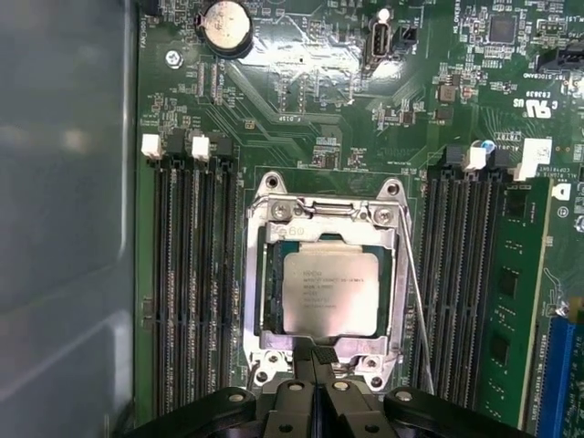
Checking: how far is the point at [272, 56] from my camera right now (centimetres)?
Roughly 16.3 cm from the viewpoint.
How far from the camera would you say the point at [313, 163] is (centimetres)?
It's roughly 16.8 cm from the lens.
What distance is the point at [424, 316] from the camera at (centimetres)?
Estimated at 17.4 cm.
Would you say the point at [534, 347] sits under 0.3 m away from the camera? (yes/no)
Yes.
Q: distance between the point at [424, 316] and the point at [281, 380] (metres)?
Roughly 0.075 m in a straight line.
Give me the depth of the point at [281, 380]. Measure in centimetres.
Around 17.2 cm.
